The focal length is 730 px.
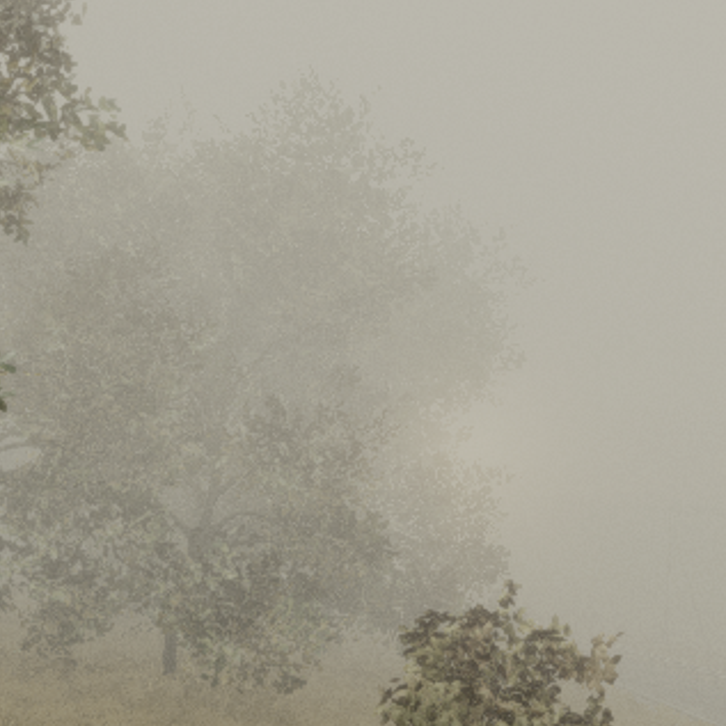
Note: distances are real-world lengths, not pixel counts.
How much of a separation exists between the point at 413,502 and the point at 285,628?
11.2 meters

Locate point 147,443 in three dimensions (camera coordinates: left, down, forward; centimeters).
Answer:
(548, 200, 1883)

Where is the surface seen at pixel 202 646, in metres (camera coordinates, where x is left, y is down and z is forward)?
(3.39, 5.97, 15.81)

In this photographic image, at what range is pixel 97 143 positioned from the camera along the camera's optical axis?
22.4 feet

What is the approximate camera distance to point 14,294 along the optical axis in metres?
19.0

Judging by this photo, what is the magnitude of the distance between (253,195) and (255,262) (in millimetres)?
1897

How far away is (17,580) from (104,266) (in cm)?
3384

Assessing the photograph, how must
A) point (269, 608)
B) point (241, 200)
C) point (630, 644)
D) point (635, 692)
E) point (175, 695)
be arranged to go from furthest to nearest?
point (630, 644)
point (635, 692)
point (241, 200)
point (175, 695)
point (269, 608)

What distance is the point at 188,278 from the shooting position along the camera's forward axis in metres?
21.3

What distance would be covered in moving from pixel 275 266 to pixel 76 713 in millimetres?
11807

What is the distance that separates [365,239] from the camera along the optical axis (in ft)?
67.4

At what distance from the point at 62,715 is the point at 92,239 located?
1218 cm

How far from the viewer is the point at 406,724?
30.0 feet

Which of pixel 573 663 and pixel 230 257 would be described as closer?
pixel 573 663

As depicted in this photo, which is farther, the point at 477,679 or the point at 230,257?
the point at 230,257

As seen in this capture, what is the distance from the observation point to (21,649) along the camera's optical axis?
18248 millimetres

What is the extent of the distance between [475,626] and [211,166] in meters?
15.4

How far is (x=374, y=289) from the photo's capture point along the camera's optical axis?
20055 mm

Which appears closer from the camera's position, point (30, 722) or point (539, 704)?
point (539, 704)

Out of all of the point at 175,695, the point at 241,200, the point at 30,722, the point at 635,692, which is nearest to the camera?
the point at 30,722

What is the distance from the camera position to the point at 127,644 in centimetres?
2488

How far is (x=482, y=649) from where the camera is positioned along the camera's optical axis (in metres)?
10.1
